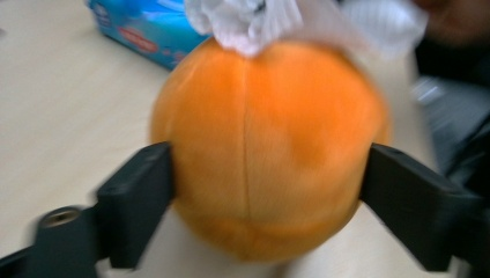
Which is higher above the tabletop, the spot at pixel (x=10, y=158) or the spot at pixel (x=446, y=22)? It's the spot at pixel (x=446, y=22).
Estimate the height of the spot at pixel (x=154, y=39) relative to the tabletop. Its height is 35 millimetres.
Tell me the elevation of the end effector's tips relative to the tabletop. I'd estimate 73 millimetres.
